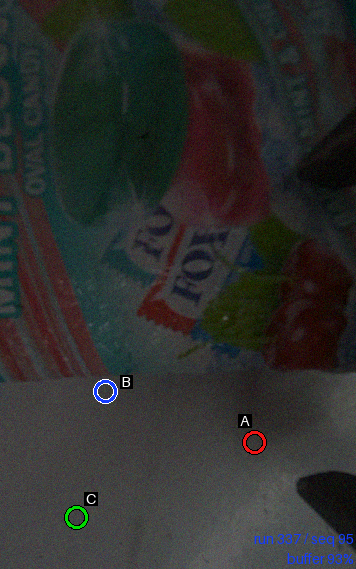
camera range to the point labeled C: 4 inches
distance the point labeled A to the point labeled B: 2 inches
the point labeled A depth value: 4 inches
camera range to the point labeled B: 4 inches
